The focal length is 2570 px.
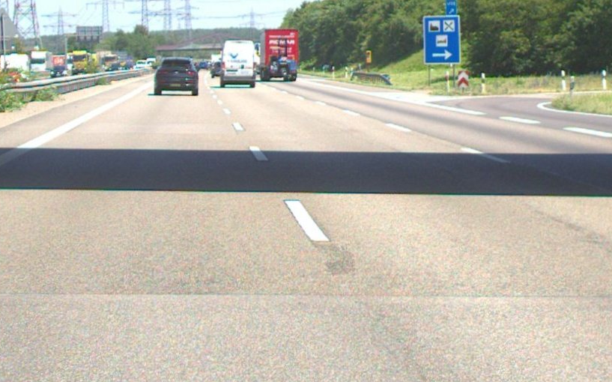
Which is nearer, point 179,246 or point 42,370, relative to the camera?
point 42,370

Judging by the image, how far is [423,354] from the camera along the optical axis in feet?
44.4

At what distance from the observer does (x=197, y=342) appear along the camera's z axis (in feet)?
46.0

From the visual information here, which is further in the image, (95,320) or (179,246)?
(179,246)

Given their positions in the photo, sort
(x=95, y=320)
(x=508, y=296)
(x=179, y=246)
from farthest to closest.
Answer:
(x=179, y=246) → (x=508, y=296) → (x=95, y=320)

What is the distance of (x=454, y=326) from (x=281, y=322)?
3.36ft

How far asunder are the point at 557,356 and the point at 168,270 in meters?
5.62

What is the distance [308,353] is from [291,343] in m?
0.60

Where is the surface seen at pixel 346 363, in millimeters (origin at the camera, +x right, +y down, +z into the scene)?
(207, 873, 13123)

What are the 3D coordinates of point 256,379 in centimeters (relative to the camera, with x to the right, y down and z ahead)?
(-24, 90, 1239)

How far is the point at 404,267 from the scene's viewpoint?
19.5 metres

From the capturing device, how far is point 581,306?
1647 cm

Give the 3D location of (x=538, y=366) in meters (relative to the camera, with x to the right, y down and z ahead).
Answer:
(1.18, 0.89, 13.12)

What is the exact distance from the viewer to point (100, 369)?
12.7 m

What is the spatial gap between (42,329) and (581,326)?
10.3 feet

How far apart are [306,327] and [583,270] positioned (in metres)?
4.97

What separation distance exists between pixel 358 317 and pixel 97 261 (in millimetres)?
4456

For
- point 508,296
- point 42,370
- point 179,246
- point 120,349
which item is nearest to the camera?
point 42,370

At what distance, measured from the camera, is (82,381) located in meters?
12.3

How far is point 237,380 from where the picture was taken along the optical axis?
12.3 metres

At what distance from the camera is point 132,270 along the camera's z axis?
18.7 metres

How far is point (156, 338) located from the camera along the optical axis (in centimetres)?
1408
